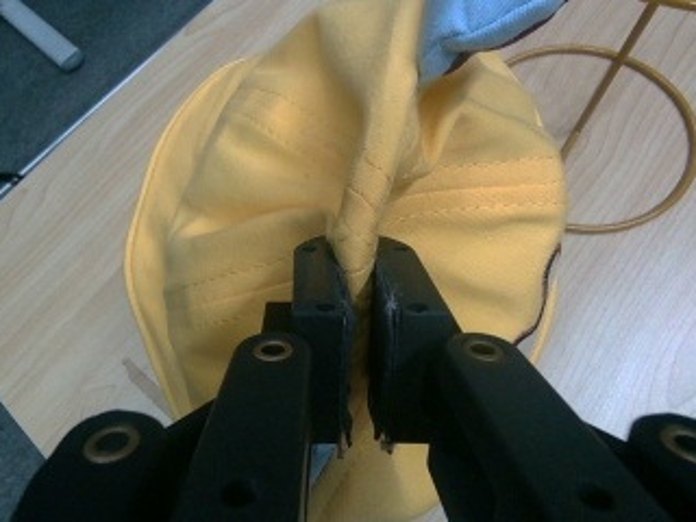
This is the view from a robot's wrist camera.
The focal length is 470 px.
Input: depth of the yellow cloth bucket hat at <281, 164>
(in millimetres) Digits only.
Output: 141
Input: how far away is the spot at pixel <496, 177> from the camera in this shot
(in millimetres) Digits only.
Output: 133
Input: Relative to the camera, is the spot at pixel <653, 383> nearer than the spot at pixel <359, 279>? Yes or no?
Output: No
